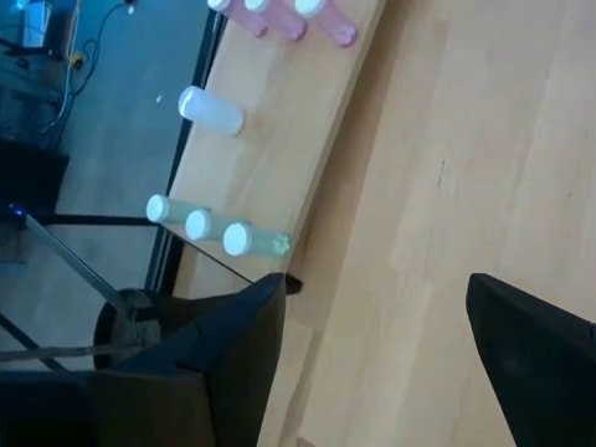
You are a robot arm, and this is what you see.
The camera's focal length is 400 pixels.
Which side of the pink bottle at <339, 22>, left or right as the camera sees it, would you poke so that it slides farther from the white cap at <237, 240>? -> left
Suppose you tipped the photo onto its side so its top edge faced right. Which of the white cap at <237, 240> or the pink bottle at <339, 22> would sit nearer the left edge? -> the white cap
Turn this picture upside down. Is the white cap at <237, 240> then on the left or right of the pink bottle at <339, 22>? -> right
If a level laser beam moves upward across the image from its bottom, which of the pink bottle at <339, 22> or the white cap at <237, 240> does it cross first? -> the white cap
